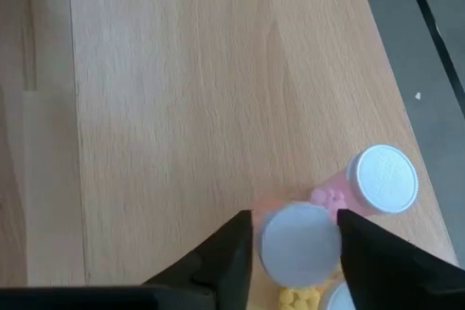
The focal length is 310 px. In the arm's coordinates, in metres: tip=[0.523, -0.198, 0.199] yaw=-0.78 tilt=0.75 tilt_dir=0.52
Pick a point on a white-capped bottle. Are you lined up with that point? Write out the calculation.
White-capped bottle: at (300, 249)
Where the gripper would land if lowered straight down: (299, 220)
Gap right in the picture ≈ -0.003 m
Gap up in the picture ≈ -0.011 m
Picture right, in the arm's axes = (cos(yaw), sin(yaw)) = (cos(-0.78), sin(-0.78)) = (0.711, -0.703)
Picture up, in the arm's axes = (-sin(yaw), cos(yaw)) = (0.703, 0.711)
Move = gap right * picture right + gap up * picture up = -0.003 * (0.711, -0.703) + (-0.011) * (0.703, 0.711) = (-0.010, -0.006) m
Target = tip + move = (0.523, -0.198) + (-0.010, -0.006) = (0.513, -0.204) m
Distance to move = sqrt((-0.010)^2 + (-0.006)^2) = 0.012 m
Lined up (within 0.02 m)? 0.012 < 0.02, so yes
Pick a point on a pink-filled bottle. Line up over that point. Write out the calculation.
Pink-filled bottle: at (384, 178)
Where the gripper would land if lowered straight down: (299, 220)
Gap right in the picture ≈ 0.030 m
Gap up in the picture ≈ 0.015 m
Picture right, in the arm's axes = (cos(yaw), sin(yaw)) = (cos(-0.78), sin(-0.78)) = (0.711, -0.703)
Picture up, in the arm's axes = (-sin(yaw), cos(yaw)) = (0.703, 0.711)
Move = gap right * picture right + gap up * picture up = 0.030 * (0.711, -0.703) + 0.015 * (0.703, 0.711) = (0.032, -0.010) m
Target = tip + move = (0.523, -0.198) + (0.032, -0.010) = (0.555, -0.208) m
Distance to move = sqrt(0.032^2 + (-0.010)^2) = 0.034 m
Already lined up (within 0.02 m)? 0.034 >= 0.02, so no
